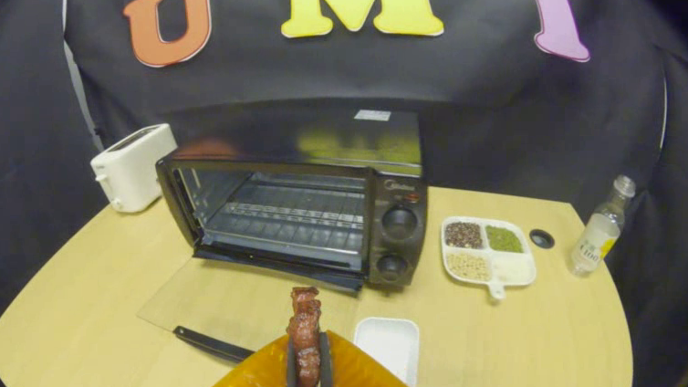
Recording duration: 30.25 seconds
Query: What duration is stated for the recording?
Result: The stated duration of the recording is 30.25 seconds.
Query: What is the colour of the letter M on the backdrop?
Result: Yellow
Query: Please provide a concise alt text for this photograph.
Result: A gripper holds a browned piece of food in front of an open countertop oven.
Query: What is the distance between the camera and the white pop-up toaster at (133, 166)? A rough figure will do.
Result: roughly 53 centimeters
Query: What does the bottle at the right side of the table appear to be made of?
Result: Clear glass or plastic
